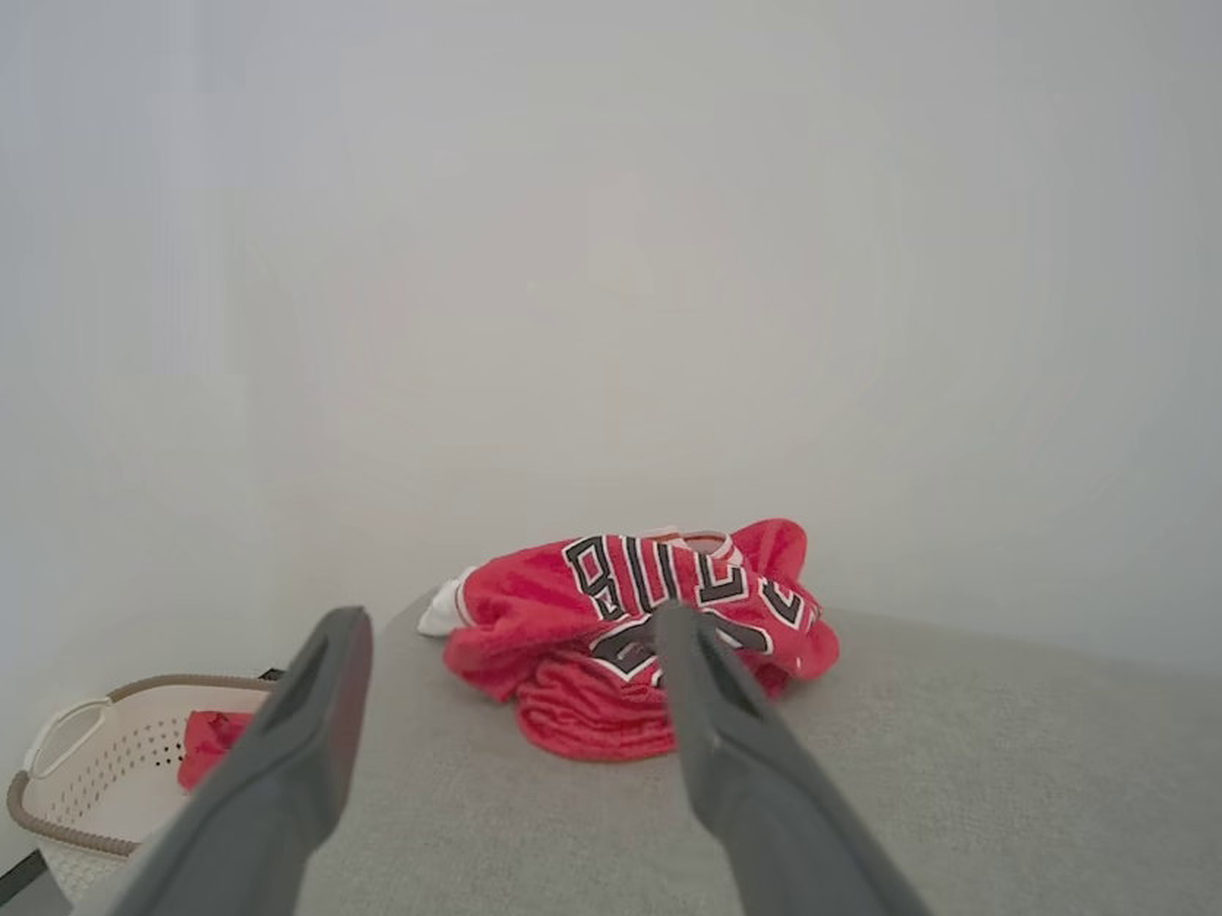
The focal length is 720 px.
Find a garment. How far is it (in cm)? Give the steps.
Location: (549, 646)
Endpoints: (616, 534), (662, 752)
Size in the image = √((662 − 616)² + (752 − 534)²) = 223 px
Real size ≈ 11.4 cm
Distance from the camera = focal length × real size / size in the image = 720 × 11.4 / 223 = 36.8 cm
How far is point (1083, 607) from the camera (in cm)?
61.5
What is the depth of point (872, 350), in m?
0.603
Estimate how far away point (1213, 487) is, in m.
0.554
